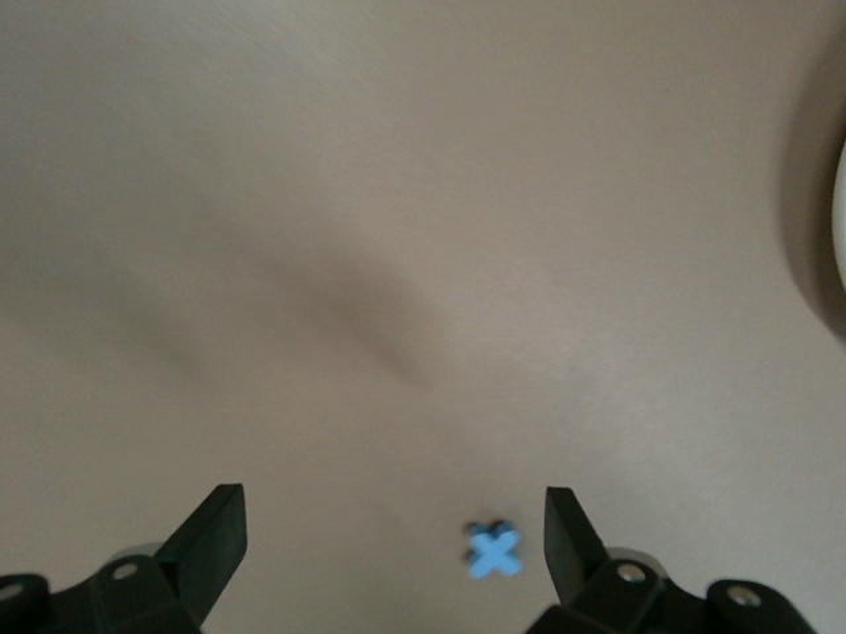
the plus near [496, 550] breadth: 2.4 cm
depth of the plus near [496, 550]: 24.5 cm
